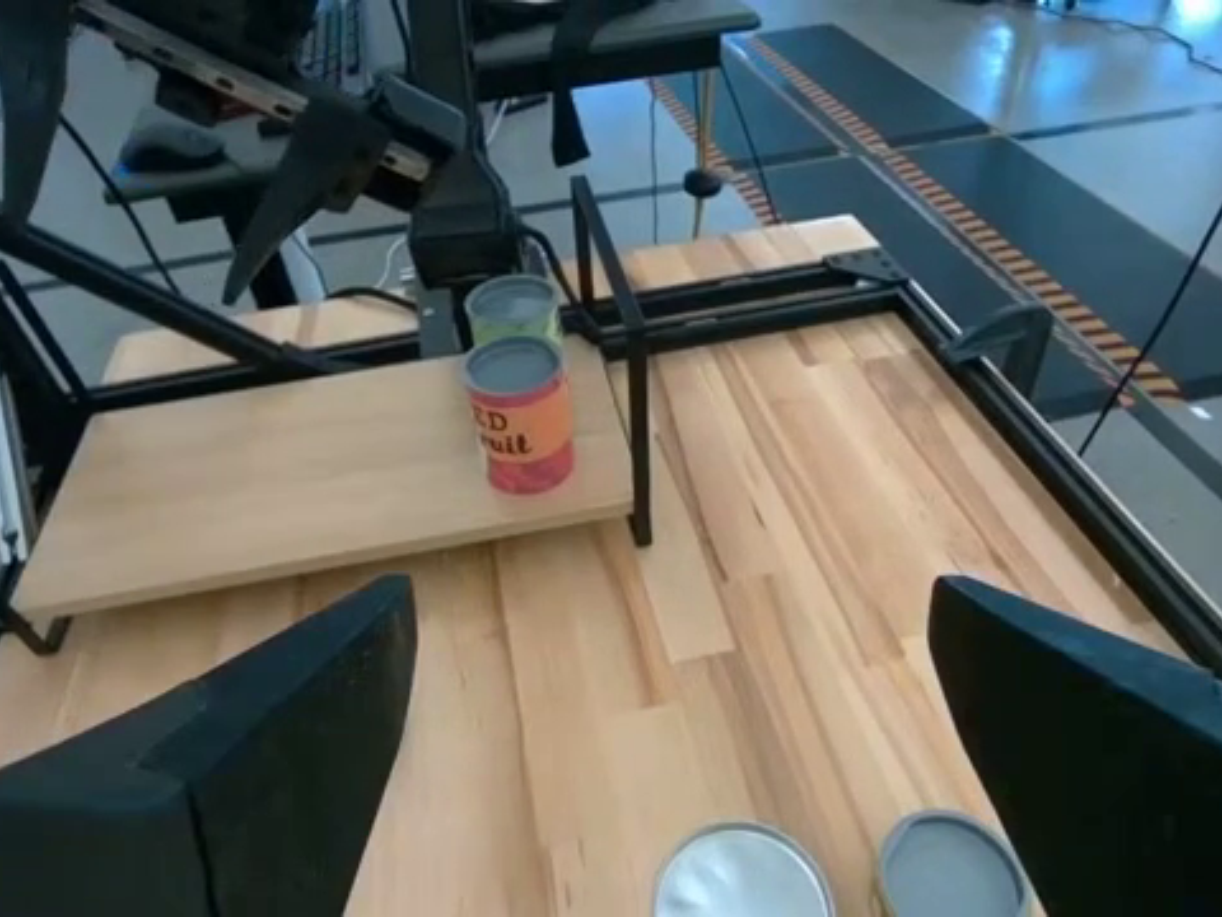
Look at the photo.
The estimated length of the small can at <515, 368> is 10.2 cm.
In camera coordinates, the small can at <515, 368> has a depth of 52.2 cm.
The width across the small can at <515, 368> works out to 6.0 cm.
